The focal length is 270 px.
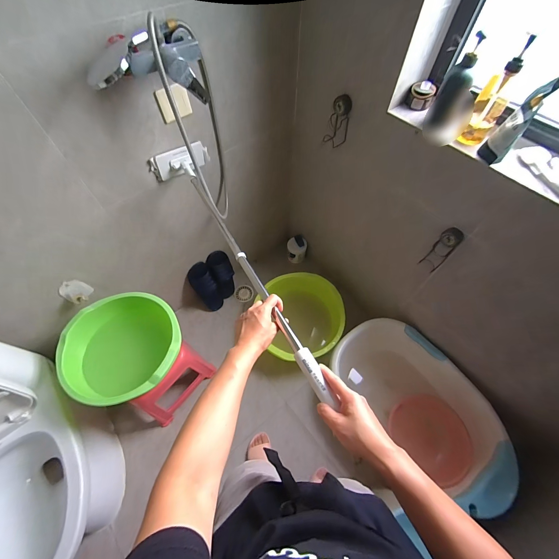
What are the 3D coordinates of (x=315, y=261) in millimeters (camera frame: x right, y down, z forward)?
(215, -108, 1599)

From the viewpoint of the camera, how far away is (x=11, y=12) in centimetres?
49.2

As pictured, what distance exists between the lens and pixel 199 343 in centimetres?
149.1

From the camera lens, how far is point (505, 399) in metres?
1.068

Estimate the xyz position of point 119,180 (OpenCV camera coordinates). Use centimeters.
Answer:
(-48.4, -29.9, 81.4)

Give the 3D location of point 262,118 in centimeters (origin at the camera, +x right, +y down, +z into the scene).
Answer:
(-6.4, -61.4, 102.8)

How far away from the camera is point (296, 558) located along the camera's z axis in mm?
250

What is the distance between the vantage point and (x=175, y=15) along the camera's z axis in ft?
2.079

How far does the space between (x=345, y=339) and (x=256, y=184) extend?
0.841 m

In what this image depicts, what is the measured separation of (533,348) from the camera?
900mm

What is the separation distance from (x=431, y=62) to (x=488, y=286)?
0.703 metres

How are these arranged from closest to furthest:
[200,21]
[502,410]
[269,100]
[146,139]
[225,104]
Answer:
[200,21]
[146,139]
[225,104]
[269,100]
[502,410]

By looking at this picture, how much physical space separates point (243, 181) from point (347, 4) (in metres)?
0.677

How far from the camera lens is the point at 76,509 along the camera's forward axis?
0.759 meters

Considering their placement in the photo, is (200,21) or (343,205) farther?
(343,205)

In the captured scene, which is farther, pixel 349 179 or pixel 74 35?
pixel 349 179

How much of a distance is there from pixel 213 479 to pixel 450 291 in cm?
100.6

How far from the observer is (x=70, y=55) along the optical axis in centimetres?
57.4

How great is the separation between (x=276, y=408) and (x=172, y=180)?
1076 mm

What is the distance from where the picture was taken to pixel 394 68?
28.31 inches

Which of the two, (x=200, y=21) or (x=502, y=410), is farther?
(x=502, y=410)

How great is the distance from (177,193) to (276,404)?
102.2 cm

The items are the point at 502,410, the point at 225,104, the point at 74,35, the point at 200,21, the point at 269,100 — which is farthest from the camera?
the point at 502,410
